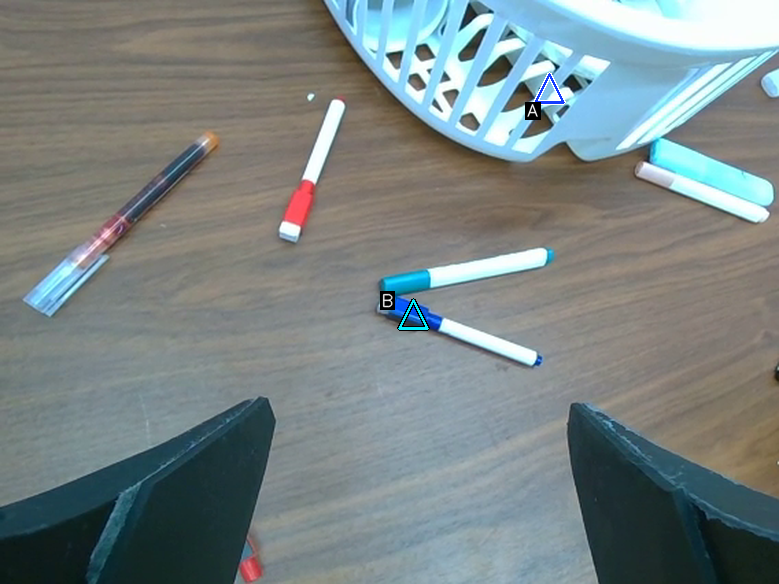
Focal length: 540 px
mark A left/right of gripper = right
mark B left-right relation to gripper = left
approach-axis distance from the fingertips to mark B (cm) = 14.3
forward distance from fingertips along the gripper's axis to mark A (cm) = 22.0
